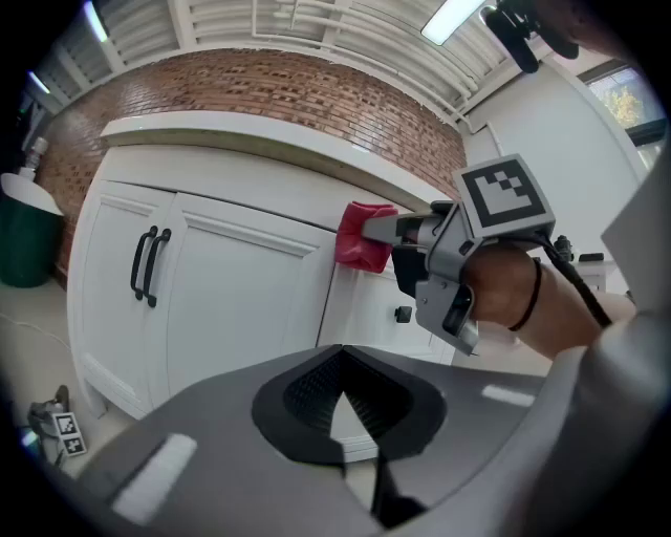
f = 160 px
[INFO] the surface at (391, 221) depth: 0.163 metres
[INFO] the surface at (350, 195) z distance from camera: 0.259 metres
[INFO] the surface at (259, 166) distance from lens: 0.219 metres
